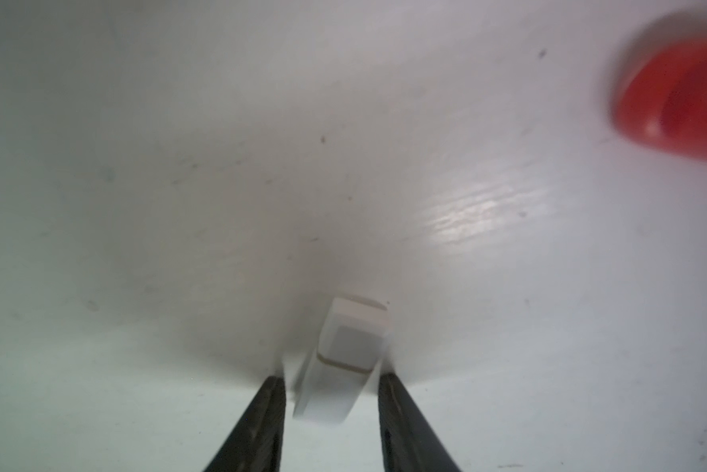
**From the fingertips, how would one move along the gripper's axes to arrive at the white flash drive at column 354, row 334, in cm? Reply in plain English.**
0.6 centimetres right, 2.7 centimetres up and 0.3 centimetres back in the hand's frame.

